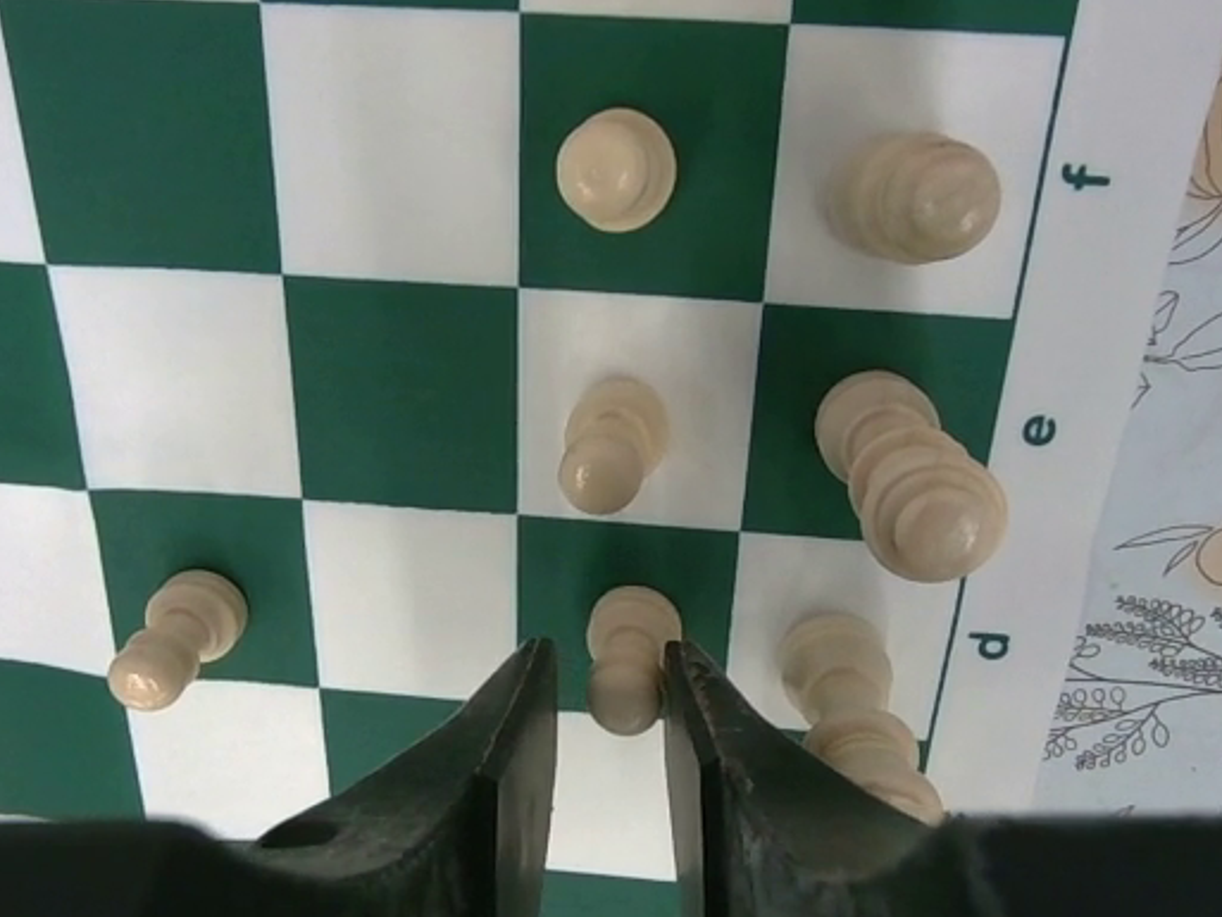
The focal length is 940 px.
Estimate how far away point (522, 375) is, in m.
0.15
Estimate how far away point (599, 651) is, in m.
0.15
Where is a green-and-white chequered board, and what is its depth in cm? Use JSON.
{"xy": [227, 282], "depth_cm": 14.5}
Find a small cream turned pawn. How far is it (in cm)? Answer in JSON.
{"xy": [194, 615], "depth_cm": 15.6}
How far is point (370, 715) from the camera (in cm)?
17.4
